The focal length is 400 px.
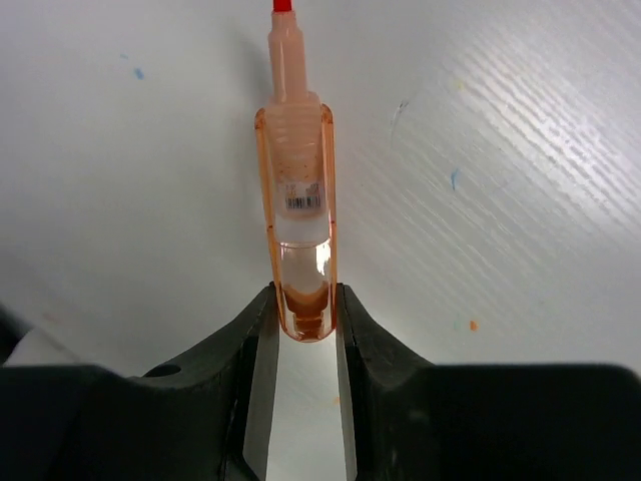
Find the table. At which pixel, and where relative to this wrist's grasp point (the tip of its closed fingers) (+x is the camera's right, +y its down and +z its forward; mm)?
(521, 150), offset (84, -56, 7)

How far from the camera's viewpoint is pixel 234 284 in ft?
0.584

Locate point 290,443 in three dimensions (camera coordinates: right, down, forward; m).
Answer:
(-0.016, 0.100, 0.197)

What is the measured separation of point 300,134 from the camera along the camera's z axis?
5.16 inches

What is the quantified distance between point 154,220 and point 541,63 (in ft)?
0.553

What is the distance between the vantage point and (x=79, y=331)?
0.620ft

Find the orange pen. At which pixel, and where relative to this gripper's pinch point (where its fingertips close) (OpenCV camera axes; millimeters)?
[298, 215], offset (-3, -29, -13)

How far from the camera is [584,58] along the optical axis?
147 mm

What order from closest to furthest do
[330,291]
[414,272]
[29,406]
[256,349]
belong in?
1. [29,406]
2. [256,349]
3. [330,291]
4. [414,272]

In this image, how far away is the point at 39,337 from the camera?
191 millimetres

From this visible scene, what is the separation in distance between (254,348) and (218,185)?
96mm

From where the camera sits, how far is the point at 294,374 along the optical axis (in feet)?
0.615

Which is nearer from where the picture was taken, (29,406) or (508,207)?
(29,406)

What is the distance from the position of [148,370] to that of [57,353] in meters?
0.046

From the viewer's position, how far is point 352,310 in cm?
11.3

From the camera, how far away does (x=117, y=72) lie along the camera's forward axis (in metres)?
0.159

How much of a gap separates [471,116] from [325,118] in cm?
6.1

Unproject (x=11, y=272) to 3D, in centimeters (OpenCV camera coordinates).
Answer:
(-14.6, 1.3, 18.4)
